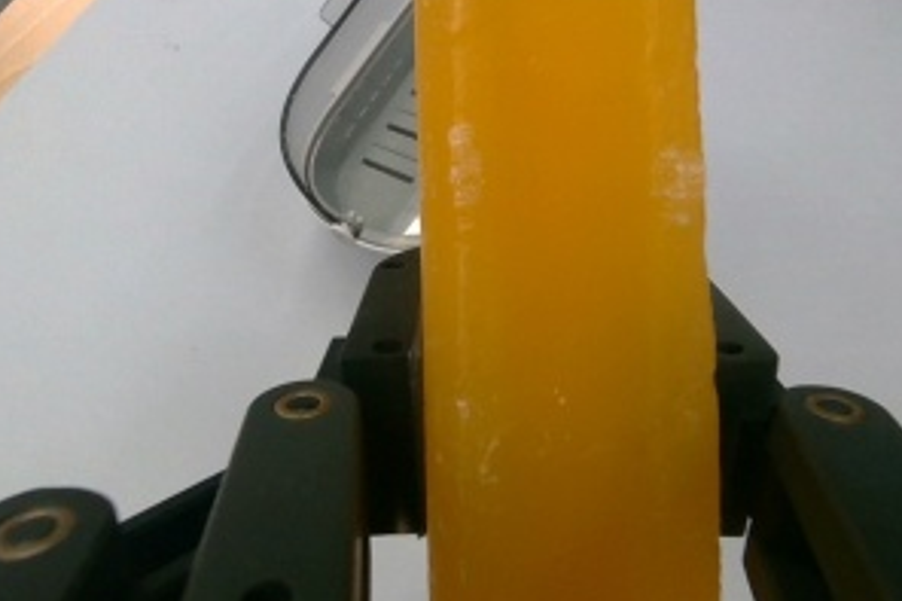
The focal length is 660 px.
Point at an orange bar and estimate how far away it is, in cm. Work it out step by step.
Location: (568, 306)
Opposite edges: (421, 323), (711, 317)
Span in the image = sqrt((711 - 421)^2 + (323 - 317)^2) = 290 px
Actual span: about 3.4 cm
Depth = focal length * actual span / span in the image = 660 * 3.4 / 290 = 7.7 cm
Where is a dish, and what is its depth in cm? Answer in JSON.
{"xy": [351, 138], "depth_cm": 24.3}
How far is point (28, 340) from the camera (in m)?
0.27
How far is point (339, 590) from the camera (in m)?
0.05
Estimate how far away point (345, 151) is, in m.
0.24
